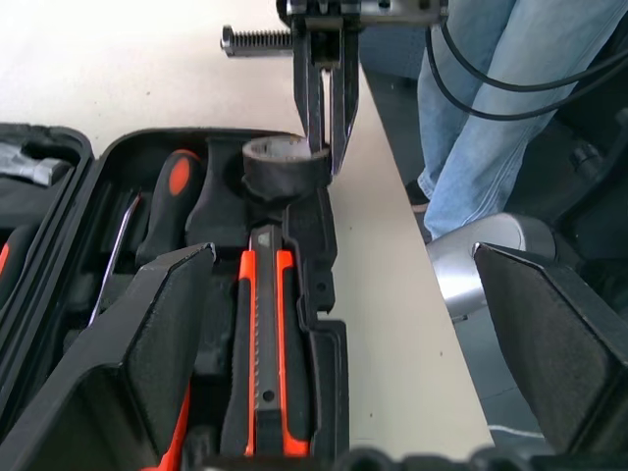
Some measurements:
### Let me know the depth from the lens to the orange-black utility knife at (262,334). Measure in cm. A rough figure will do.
about 18 centimeters

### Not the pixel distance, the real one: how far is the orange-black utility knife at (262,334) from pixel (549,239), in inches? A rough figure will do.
about 14 inches

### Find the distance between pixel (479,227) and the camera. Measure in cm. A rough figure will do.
about 42 centimeters

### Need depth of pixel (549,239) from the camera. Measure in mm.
about 396 millimeters

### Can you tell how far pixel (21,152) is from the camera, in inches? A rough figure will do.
about 10 inches

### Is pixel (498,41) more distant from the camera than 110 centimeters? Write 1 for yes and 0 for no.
0

